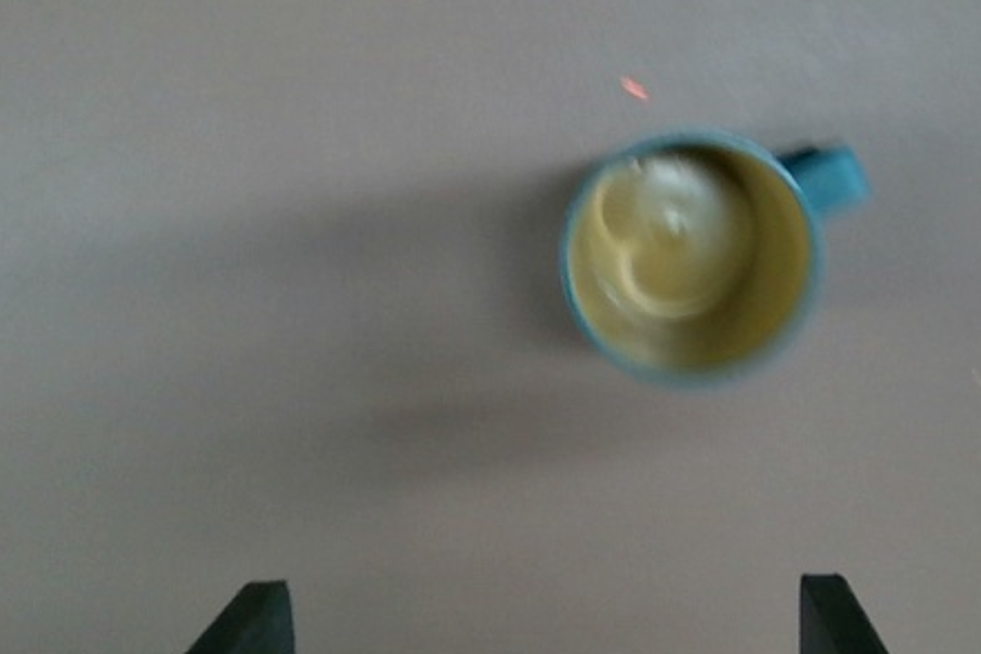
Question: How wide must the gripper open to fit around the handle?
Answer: 0.026 m.

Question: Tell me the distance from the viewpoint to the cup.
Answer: 0.363 m.

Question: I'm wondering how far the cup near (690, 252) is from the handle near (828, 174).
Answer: 0.064 m.

